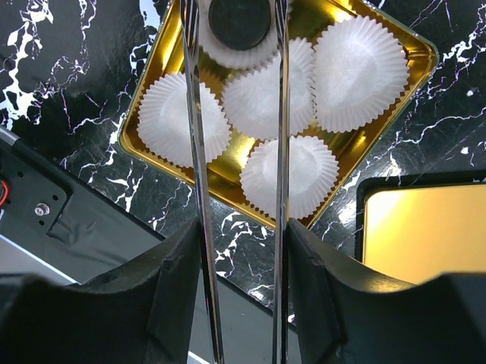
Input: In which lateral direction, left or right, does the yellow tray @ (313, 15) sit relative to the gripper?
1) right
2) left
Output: 1)
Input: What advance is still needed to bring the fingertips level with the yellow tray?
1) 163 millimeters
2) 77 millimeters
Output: 1)
